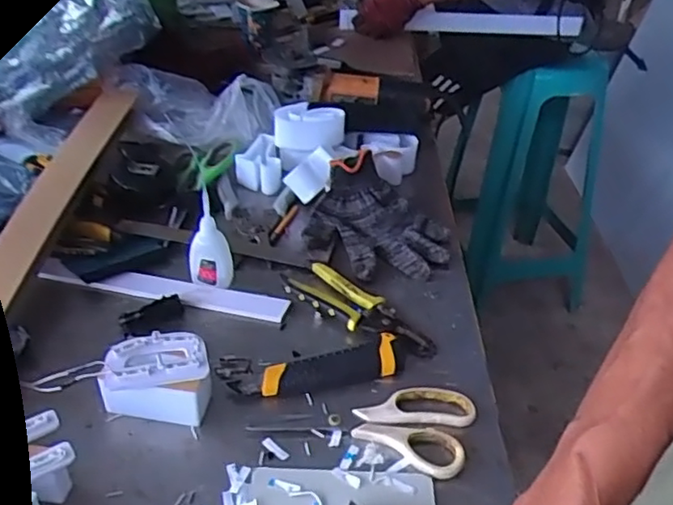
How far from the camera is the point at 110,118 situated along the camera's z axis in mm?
918

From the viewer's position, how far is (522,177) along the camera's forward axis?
5.947 ft

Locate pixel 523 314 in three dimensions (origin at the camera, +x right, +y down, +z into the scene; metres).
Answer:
(0.535, 0.177, 1.823)

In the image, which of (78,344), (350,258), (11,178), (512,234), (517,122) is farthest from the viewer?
(512,234)

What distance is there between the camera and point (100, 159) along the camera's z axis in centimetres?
84.8

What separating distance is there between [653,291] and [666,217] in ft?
6.00

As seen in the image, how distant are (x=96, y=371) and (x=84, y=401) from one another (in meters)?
0.05

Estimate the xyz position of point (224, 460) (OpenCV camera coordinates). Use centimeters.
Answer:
(-9.0, 16.6, 51.0)

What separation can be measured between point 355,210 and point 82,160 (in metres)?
0.37

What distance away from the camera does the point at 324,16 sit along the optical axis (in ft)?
4.63

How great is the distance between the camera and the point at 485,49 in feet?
4.63

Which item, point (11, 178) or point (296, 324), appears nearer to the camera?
point (296, 324)

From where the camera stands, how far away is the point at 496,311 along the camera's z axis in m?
1.81

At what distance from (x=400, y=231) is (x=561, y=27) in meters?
0.89

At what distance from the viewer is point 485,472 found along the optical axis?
1.668ft

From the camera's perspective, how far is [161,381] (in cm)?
51.4

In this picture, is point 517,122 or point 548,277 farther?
point 548,277

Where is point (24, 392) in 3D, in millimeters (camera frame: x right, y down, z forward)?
(-266, 120, 543)

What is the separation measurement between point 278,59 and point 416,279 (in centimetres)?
47.8

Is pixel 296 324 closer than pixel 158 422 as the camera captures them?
No

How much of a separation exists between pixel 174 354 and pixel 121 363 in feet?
0.14

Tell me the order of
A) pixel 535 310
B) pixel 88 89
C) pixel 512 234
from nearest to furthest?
pixel 88 89, pixel 535 310, pixel 512 234

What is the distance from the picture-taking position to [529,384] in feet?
5.33
